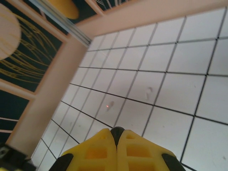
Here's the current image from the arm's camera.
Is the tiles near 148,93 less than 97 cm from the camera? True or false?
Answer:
True
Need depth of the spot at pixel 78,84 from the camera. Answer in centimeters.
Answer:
67.3 cm
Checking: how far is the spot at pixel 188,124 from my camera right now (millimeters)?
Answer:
298 mm
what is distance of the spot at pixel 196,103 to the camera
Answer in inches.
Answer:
12.1 in
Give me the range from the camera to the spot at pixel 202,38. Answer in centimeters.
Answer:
36.5 cm
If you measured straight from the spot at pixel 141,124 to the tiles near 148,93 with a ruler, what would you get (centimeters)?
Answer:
8.8 cm
